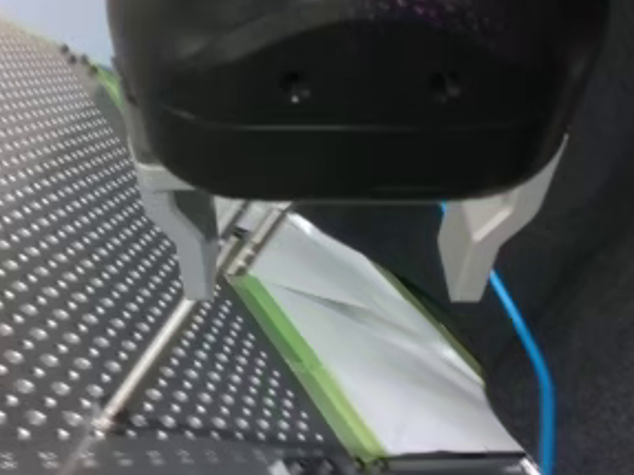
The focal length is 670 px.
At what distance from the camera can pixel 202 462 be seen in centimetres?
35.9

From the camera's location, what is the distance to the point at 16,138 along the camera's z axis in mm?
550

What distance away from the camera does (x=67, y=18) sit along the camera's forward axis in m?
0.899

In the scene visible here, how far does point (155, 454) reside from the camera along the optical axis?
0.341 metres

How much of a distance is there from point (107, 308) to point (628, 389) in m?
0.540

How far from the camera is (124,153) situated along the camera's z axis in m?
0.685

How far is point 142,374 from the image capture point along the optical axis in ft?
1.079

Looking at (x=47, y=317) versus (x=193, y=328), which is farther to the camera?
(x=193, y=328)

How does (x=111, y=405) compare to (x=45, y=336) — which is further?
(x=45, y=336)

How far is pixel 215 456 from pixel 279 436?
69 millimetres

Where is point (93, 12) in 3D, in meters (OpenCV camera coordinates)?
(-0.309, -0.312, 0.924)

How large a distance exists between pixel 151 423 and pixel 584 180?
619 millimetres

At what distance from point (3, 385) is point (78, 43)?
0.711 metres

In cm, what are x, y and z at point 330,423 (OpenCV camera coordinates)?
(1.0, 13.6, 48.9)

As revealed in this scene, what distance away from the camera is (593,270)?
77.1cm

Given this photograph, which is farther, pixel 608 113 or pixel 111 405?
pixel 608 113

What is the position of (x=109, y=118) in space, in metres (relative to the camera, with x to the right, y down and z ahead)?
(-0.234, -0.135, 0.749)

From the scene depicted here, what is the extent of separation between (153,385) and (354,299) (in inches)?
16.36

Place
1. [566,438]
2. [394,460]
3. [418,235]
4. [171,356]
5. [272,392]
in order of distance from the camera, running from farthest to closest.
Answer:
[418,235], [566,438], [394,460], [272,392], [171,356]

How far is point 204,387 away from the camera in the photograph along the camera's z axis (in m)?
0.422

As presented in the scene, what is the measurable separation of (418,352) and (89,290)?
17.69 inches

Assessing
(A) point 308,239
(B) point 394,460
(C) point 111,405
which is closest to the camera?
(C) point 111,405

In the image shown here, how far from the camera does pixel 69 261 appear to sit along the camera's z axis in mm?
441
